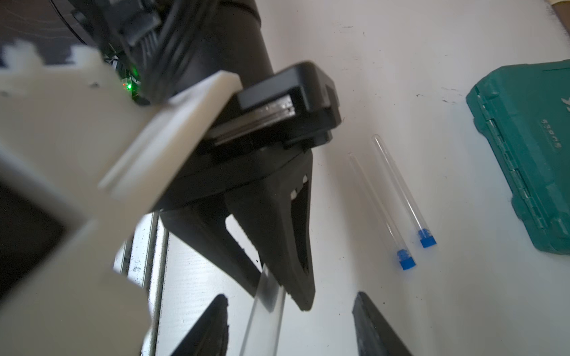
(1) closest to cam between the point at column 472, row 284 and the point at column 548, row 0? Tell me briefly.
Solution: That would be the point at column 472, row 284.
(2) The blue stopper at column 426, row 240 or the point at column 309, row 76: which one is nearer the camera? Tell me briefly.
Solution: Pretty sure it's the point at column 309, row 76.
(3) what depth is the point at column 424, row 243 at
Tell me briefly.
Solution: Around 28.4 centimeters.
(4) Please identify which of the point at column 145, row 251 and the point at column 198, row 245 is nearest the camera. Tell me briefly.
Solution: The point at column 198, row 245.
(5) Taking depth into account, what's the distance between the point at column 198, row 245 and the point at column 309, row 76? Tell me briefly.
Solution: 7.8 centimeters or so.
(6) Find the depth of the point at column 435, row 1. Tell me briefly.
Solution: That's 43.7 centimeters.
